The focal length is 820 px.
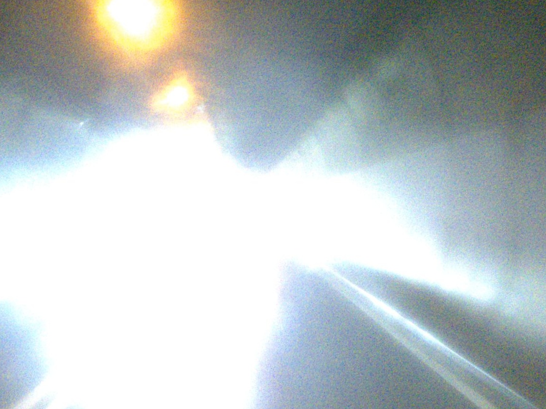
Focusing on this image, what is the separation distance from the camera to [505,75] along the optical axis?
1135 centimetres

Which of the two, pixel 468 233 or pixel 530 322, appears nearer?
pixel 530 322

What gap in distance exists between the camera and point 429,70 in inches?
589

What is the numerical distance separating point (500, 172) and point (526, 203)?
105 centimetres

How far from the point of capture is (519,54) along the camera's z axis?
10653mm

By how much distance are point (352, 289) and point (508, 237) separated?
429 cm

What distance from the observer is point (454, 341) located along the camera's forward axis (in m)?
8.94

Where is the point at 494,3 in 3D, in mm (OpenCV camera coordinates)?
(2907, -2513, 10841)

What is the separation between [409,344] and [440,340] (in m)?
0.75

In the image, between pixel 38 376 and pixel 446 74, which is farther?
pixel 446 74

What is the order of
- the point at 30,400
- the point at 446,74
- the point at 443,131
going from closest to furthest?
the point at 30,400
the point at 446,74
the point at 443,131

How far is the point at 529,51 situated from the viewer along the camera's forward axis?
33.3ft

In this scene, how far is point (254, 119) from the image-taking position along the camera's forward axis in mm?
34063

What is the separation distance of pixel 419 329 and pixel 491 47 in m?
4.14

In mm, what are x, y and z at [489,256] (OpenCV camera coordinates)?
(3222, 741, 12308)

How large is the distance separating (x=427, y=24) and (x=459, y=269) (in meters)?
4.17

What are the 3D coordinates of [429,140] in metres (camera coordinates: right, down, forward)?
(3.02, -1.17, 15.91)

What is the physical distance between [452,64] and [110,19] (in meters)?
6.21

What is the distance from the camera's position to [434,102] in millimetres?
15399

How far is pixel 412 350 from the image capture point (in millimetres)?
9104

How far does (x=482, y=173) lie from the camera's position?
12.3 metres

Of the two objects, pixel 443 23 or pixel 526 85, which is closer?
pixel 526 85

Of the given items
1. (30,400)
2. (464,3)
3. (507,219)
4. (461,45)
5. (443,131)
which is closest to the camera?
(30,400)
